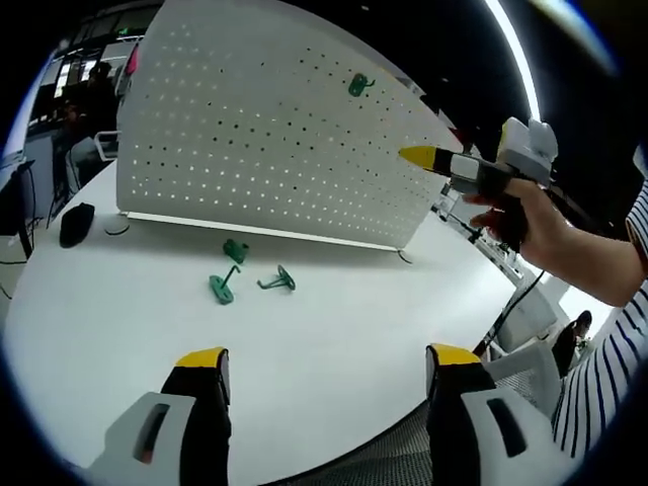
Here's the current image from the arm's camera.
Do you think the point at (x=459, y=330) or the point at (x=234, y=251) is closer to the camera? The point at (x=234, y=251).
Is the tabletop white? Yes, the tabletop is white.
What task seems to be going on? Someone seems to be putting green hooks onto a pegboard using a hand-held gripper.
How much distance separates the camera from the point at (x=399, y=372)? 25.3 cm.
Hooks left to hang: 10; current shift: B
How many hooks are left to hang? There are 10 hooks left to hang.
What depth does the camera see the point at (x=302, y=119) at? 29.0 cm.
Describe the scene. A white pegboard stands on a white table, with one green hook on the board and three green pieces lying in front of it. A person in a striped top holds a gripper with a yellow tip near the board on the right. Two more yellow-tipped gripper fingers show at the bottom, and an office-like room is in the background.
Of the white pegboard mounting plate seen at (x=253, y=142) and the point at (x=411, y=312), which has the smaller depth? The white pegboard mounting plate seen at (x=253, y=142).
